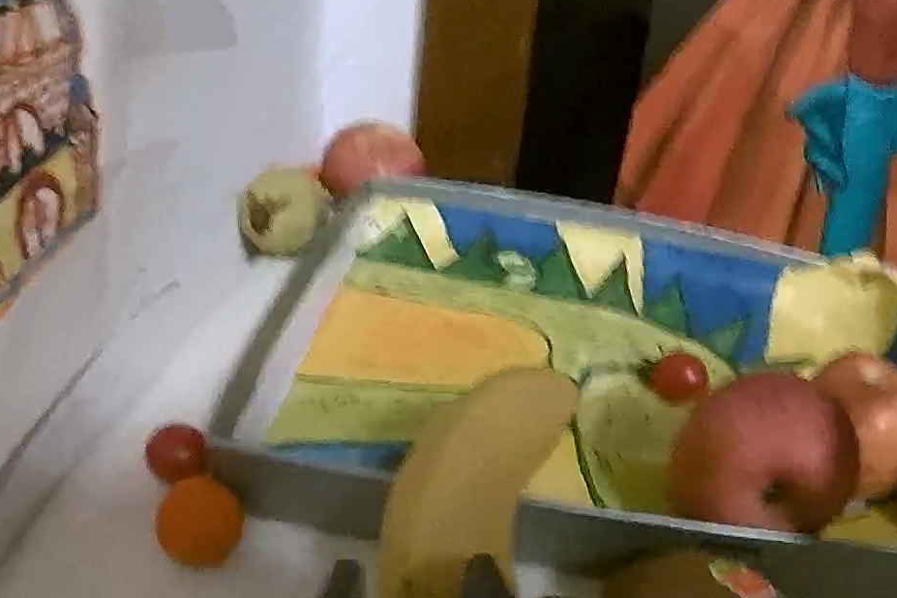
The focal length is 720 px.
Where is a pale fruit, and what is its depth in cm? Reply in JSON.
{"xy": [283, 207], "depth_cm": 38.9}
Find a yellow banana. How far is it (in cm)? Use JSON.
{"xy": [456, 506], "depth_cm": 14.8}
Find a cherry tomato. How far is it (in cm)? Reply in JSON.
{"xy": [678, 374], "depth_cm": 32.2}
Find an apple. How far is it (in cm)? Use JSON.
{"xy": [372, 158], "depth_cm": 43.7}
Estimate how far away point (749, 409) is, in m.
0.22
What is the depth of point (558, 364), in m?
0.35
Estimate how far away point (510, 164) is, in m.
0.51
